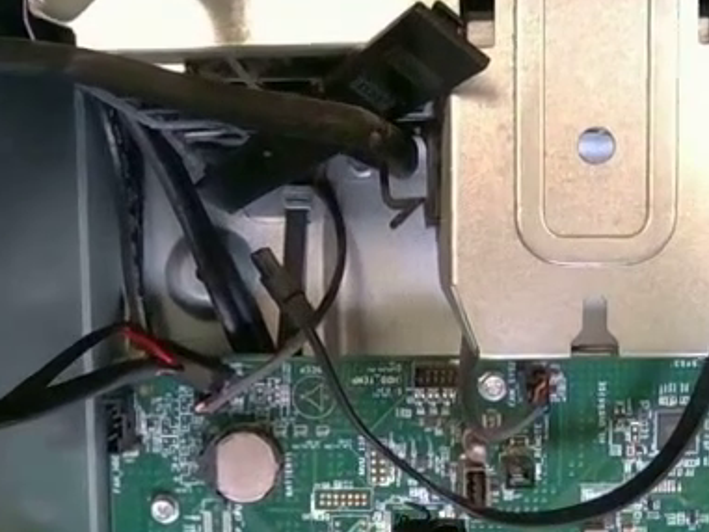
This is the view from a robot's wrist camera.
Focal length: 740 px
farther from viewpoint point [40, 265] vs point [609, 209] - Point [40, 265]
point-to-point distance point [609, 209]–point [611, 159] - 0.3 inches
further back: point [611, 159] or point [387, 389] - Point [387, 389]
